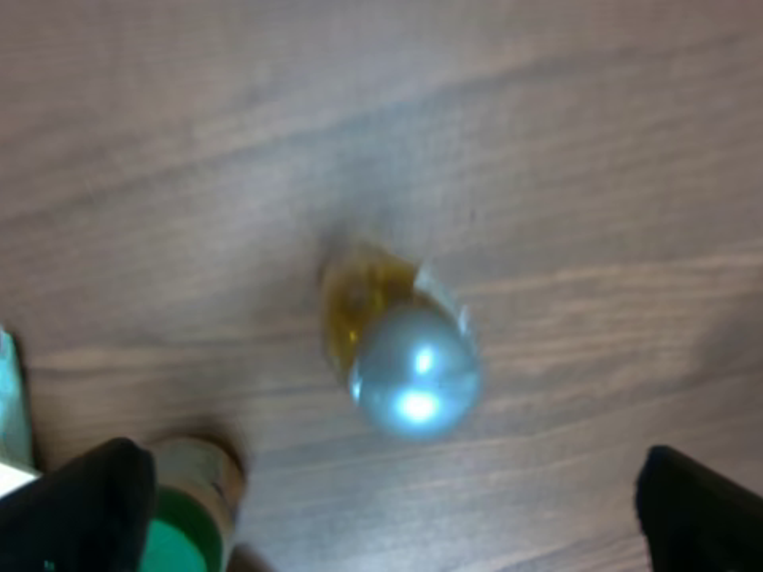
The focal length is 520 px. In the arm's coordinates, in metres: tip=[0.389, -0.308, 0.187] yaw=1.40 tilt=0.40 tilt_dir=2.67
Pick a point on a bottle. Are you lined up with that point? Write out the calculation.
Bottle: pixel (404, 358)
Spot straight below the gripper: (370, 420)
Gap right in the image: about 0.007 m
Gap up in the image: about 0.015 m
Image right, in the arm's axes = (cos(yaw), sin(yaw)) = (cos(1.40), sin(1.40)) = (0.170, 0.985)
Image up, in the arm's axes = (-sin(yaw), cos(yaw)) = (-0.985, 0.170)
Move = gap right * image right + gap up * image up = 0.007 * (0.170, 0.985) + 0.015 * (-0.985, 0.170) = (-0.014, 0.009) m
New position = tip + move = (0.389, -0.308) + (-0.014, 0.009) = (0.375, -0.299) m
Length of the move = sqrt((-0.014)^2 + 0.009^2) = 0.017 m
Lined up (within 0.02 m)? 0.017 < 0.02, so yes
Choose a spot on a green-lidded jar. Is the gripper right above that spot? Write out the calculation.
Green-lidded jar: pixel (199, 474)
Spot straight below the gripper: (370, 420)
Gap right in the image: about -0.070 m
Gap up in the image: about -0.067 m
Image right, in the arm's axes = (cos(yaw), sin(yaw)) = (cos(1.40), sin(1.40)) = (0.170, 0.985)
Image up, in the arm's axes = (-sin(yaw), cos(yaw)) = (-0.985, 0.170)
Move = gap right * image right + gap up * image up = -0.070 * (0.170, 0.985) + (-0.067) * (-0.985, 0.170) = (0.054, -0.080) m
New position = tip + move = (0.389, -0.308) + (0.054, -0.080) = (0.443, -0.388) m
Length of the move = sqrt(0.054^2 + (-0.080)^2) = 0.097 m
Lined up (within 0.02 m)? 0.097 >= 0.02, so no
